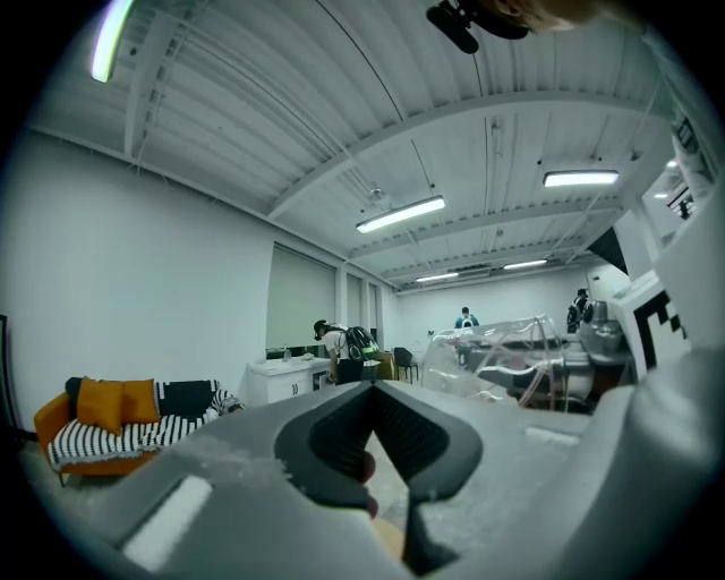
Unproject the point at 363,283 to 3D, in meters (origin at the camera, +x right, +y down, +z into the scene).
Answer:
(-0.072, -0.227, 4.526)

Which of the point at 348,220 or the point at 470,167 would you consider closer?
the point at 470,167

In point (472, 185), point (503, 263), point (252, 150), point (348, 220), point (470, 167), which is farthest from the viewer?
point (503, 263)

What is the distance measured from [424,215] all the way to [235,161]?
114.32 inches

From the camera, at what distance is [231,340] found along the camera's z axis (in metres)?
1.65

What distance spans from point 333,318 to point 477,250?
4005 mm

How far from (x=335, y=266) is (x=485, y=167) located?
10.665 feet

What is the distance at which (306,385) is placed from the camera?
1.87m

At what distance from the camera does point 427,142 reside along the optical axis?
1.50 m

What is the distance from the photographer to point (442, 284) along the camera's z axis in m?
4.81

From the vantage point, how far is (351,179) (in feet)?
6.63

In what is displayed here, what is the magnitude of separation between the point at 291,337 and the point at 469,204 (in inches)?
146.79

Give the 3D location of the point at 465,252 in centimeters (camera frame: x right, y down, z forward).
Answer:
(258.4, -105.3, 404.5)

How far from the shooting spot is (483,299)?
4.42 meters

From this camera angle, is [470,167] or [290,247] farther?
[290,247]

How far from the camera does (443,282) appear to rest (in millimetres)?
4830

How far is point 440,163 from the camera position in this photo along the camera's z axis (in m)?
1.79
